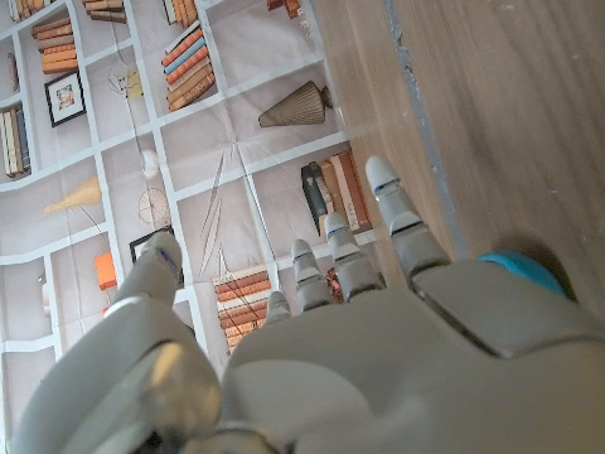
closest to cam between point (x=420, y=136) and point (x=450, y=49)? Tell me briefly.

Point (x=450, y=49).

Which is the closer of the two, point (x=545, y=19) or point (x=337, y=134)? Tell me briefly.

Point (x=545, y=19), by the look of it.

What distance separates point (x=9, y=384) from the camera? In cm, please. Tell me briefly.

It's roughly 46.9 centimeters from the lens.

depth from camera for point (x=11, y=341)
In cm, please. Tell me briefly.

I'd say 48.1 centimeters.

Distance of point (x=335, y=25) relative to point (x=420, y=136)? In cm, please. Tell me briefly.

Straight line: 25.8 centimeters.

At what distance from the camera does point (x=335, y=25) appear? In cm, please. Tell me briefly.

I'd estimate 42.3 centimeters.

